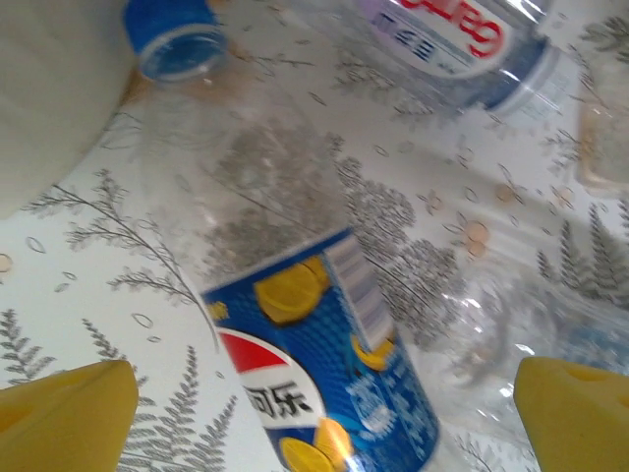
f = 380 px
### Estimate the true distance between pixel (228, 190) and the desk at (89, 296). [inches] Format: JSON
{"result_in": 2.8}

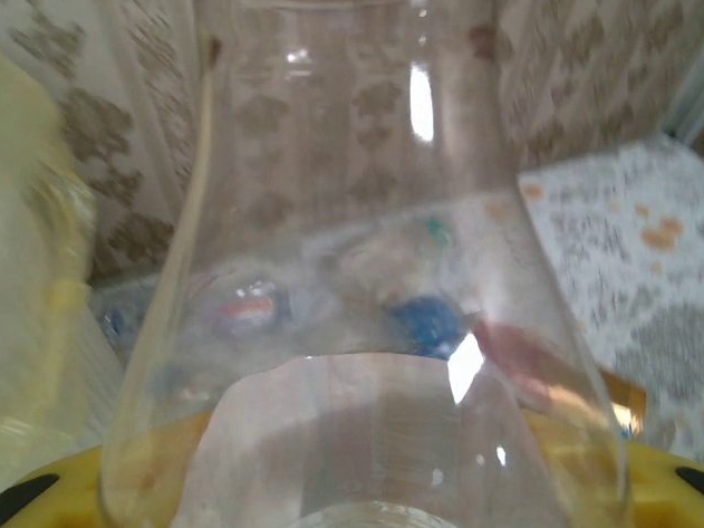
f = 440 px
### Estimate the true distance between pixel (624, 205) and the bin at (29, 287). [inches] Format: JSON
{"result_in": 25.3}

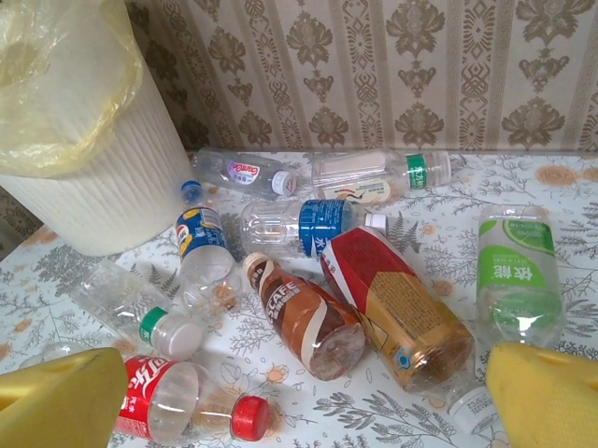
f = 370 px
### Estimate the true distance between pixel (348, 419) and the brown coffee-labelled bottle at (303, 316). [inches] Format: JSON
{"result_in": 3.5}

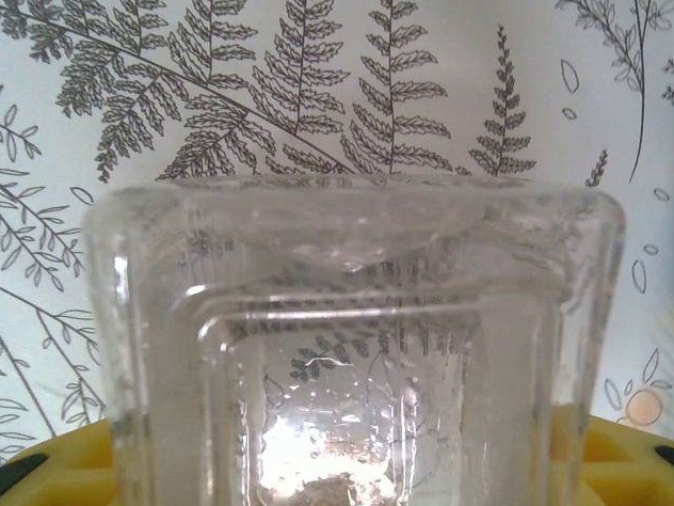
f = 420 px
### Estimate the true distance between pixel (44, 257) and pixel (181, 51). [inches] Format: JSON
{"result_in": 2.1}

